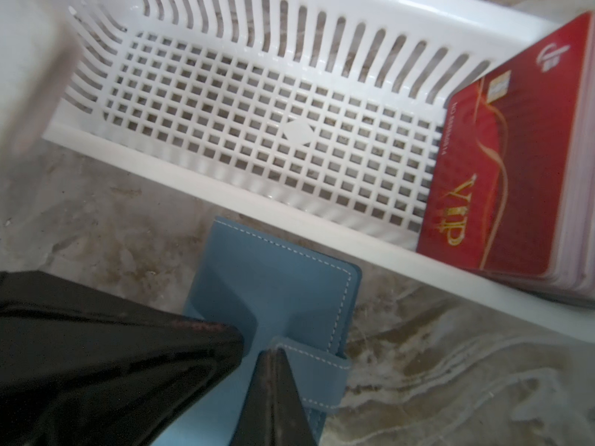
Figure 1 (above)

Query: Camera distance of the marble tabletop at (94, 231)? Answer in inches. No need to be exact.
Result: 5 inches, roughly.
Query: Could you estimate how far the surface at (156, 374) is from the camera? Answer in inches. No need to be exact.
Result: Depth: 3 inches.
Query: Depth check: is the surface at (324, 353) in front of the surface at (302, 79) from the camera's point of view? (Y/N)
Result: Y
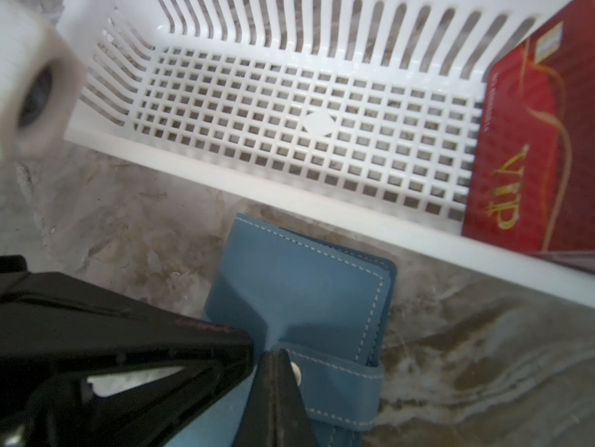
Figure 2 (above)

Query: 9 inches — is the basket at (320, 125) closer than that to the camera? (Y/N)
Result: Y
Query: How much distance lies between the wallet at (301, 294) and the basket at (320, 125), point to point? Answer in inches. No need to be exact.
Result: About 3 inches.
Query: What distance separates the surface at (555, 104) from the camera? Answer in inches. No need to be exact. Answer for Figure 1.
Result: 4 inches or so.
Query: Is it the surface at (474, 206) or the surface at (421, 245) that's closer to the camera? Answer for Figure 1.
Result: the surface at (474, 206)
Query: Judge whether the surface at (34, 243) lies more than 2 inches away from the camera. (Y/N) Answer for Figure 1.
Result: Y
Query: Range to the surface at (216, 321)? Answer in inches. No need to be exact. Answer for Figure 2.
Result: Depth: 4 inches.
